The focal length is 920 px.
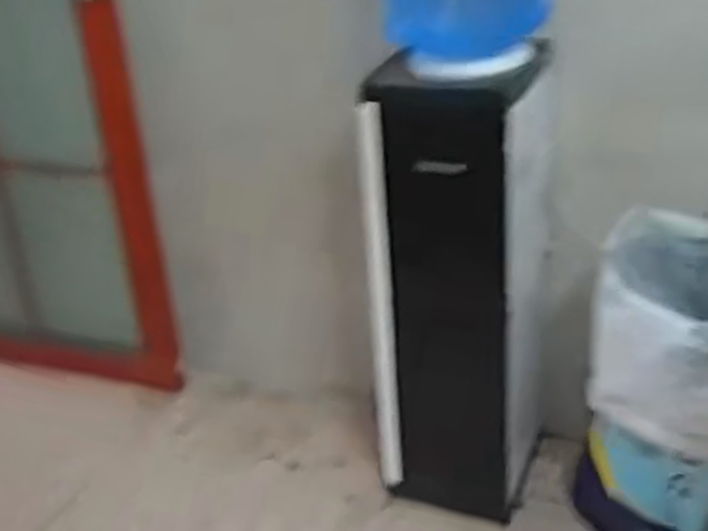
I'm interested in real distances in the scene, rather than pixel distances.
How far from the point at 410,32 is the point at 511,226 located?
338 mm

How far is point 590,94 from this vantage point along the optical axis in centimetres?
170.1

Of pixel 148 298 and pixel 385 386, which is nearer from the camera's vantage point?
pixel 385 386

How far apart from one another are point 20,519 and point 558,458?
1044 millimetres

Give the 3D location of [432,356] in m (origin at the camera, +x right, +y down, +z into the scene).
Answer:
(0.132, 0.153, 1.561)

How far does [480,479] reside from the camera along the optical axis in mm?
1624

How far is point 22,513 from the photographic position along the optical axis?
1.79 metres

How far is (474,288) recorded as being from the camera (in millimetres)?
1482

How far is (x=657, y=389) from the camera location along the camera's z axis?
1.31 metres

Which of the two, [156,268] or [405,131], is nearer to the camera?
[405,131]

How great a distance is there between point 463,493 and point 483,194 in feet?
1.90

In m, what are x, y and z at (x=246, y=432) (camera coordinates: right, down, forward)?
(-0.229, 0.356, 1.959)

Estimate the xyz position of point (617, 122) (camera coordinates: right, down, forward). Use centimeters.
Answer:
(47.8, -26.1, 170.1)

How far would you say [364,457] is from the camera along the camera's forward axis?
1958mm

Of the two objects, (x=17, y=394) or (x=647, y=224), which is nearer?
(x=647, y=224)

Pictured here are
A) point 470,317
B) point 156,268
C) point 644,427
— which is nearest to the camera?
point 644,427

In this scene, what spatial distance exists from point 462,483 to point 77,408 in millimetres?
949

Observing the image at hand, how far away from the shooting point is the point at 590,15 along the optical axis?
5.462ft

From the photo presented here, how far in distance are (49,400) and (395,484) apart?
899 millimetres

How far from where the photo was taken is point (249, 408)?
2.02 metres

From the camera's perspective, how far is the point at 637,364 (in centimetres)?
133.1

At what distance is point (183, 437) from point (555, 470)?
0.78 meters

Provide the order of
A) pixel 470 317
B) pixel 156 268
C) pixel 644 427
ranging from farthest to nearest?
pixel 156 268, pixel 470 317, pixel 644 427
